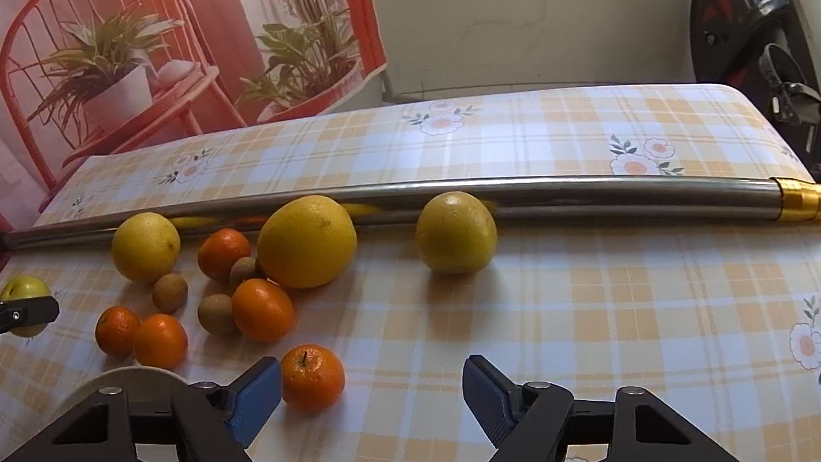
Give me the width of the lemon @ [305, 243], please. In mm, please. Number only.
=> 63
Depth to the kiwi @ [216, 316], please. In mm, please. Number only.
=> 261
Checking: how far is the kiwi @ [216, 316] from the lemon @ [305, 243] in mm? Number only.
=> 77
